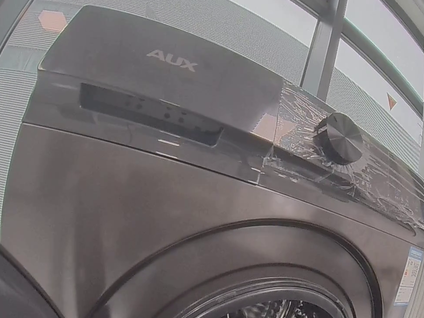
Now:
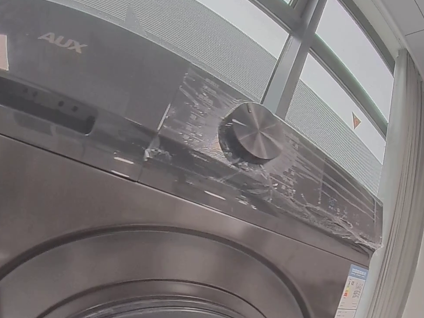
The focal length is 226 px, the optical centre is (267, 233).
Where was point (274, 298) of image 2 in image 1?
[352, 277]
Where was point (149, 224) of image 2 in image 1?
[265, 220]
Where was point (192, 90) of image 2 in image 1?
[289, 103]
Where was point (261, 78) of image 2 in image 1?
[295, 66]
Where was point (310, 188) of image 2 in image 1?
[381, 182]
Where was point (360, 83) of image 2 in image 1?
[392, 63]
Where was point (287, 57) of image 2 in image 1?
[319, 44]
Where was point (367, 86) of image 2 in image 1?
[399, 66]
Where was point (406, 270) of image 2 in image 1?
out of view
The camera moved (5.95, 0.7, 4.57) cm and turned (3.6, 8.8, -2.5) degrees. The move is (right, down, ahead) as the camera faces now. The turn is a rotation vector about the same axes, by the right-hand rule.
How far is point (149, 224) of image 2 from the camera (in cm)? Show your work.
In image 1: (265, 220)
Lens distortion: too large to triangulate
Estimated depth ≈ 16.9 cm
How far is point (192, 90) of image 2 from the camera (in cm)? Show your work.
In image 1: (289, 103)
Lens distortion: too large to triangulate
Estimated depth ≈ 17.0 cm
